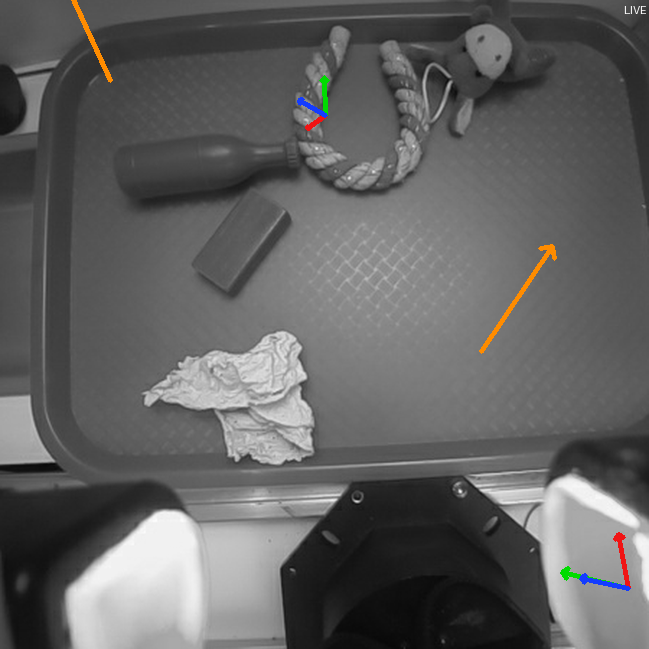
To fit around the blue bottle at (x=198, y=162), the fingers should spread 3.0 cm.
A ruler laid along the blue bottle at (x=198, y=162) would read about 10.4 cm.
